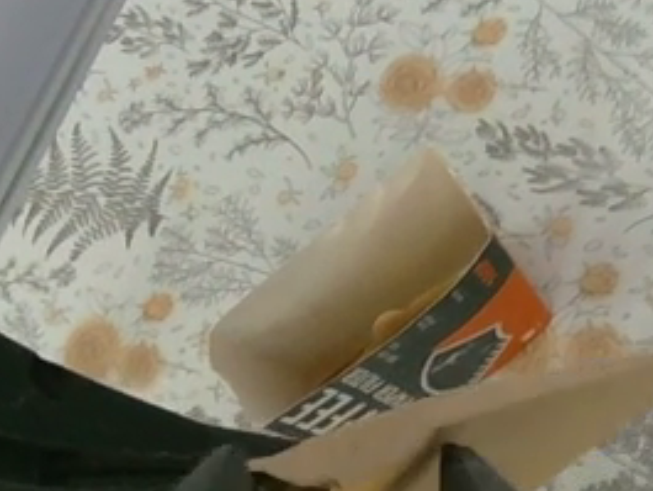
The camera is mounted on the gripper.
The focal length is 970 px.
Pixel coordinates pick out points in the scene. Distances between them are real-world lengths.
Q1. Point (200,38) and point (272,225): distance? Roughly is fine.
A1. 16 centimeters

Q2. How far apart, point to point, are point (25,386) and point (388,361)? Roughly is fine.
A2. 28 centimeters

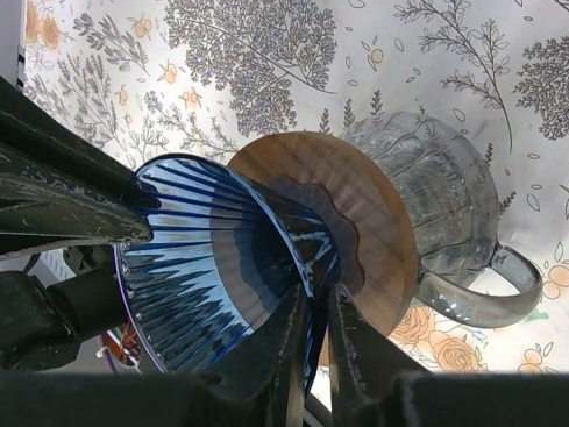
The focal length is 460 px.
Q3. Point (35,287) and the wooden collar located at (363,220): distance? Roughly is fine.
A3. 36 centimeters

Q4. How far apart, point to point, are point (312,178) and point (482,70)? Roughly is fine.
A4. 12 centimeters

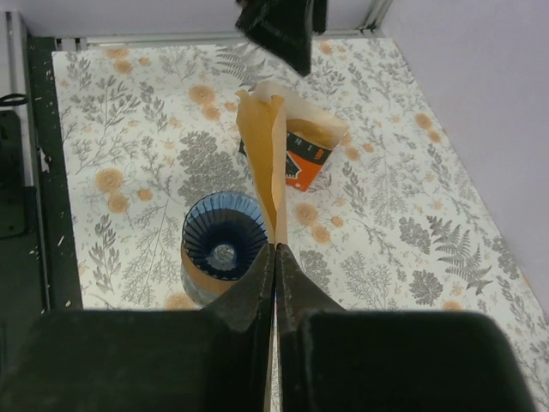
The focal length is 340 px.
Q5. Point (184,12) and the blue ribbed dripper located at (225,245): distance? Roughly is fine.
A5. 51 centimeters

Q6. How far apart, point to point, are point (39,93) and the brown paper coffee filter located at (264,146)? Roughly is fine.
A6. 56 centimeters

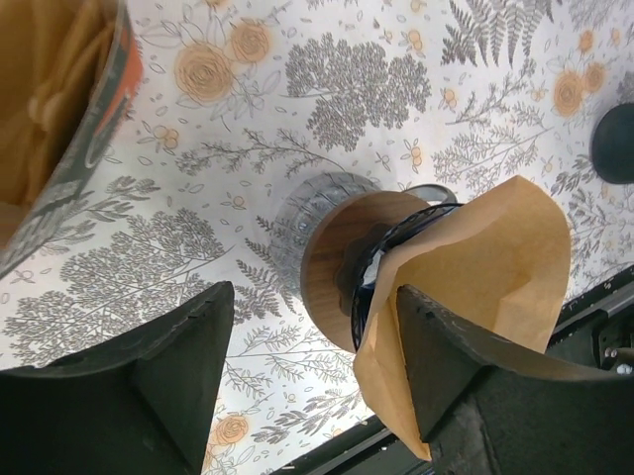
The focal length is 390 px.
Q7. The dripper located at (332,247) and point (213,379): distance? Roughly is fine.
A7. 11 centimeters

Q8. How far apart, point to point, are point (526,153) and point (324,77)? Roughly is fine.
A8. 23 centimeters

